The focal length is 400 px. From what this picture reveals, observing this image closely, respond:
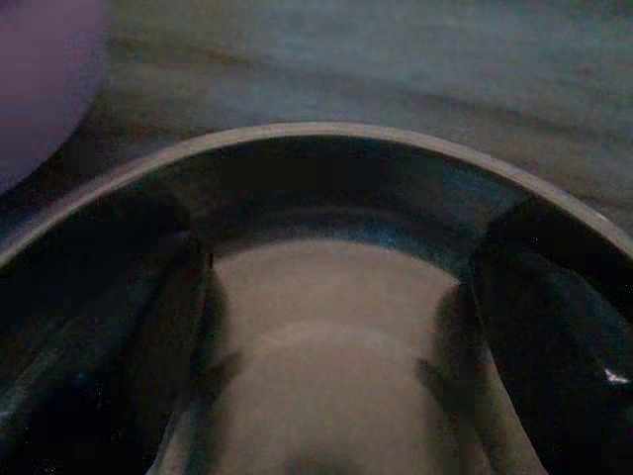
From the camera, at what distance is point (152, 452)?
6.8 cm

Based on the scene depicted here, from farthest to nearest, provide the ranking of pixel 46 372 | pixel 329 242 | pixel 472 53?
pixel 472 53 → pixel 329 242 → pixel 46 372

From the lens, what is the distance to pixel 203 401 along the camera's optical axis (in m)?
0.091

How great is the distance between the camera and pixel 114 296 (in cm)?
6.6

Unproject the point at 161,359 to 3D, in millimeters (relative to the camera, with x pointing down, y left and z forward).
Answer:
(23, 28, 72)

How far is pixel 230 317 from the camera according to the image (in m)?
0.101

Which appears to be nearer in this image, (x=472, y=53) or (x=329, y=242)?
(x=329, y=242)

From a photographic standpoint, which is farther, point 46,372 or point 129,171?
point 129,171

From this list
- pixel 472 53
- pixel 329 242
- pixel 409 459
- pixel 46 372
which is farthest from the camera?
pixel 472 53

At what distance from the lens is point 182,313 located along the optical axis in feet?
0.274

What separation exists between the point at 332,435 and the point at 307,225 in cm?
5.2

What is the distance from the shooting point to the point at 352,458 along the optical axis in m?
0.085

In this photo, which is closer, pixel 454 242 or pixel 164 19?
pixel 454 242

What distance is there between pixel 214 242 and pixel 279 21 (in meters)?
0.123

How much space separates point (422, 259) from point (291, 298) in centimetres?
3.7

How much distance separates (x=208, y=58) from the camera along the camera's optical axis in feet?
0.539

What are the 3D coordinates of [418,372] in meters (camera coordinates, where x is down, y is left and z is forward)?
(0.034, -0.025, 0.096)

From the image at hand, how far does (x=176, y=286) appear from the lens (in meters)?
0.079

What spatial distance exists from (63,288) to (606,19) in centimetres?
23.9

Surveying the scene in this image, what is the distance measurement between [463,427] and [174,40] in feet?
0.583

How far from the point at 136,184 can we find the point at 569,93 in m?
0.158

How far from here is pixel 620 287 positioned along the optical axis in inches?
3.26

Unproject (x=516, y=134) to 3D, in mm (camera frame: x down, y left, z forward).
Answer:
(-34, -71, 140)
